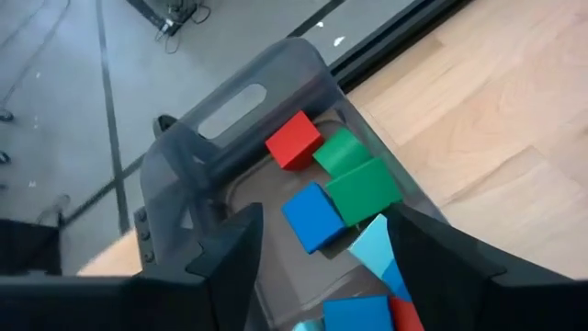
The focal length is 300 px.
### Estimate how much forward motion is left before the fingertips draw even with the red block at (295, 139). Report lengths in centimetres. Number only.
12.1

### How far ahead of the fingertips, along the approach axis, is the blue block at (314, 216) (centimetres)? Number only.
7.3

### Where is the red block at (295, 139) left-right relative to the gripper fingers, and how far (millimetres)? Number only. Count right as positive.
-11

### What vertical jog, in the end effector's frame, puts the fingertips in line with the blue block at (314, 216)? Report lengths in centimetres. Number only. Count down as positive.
3.9

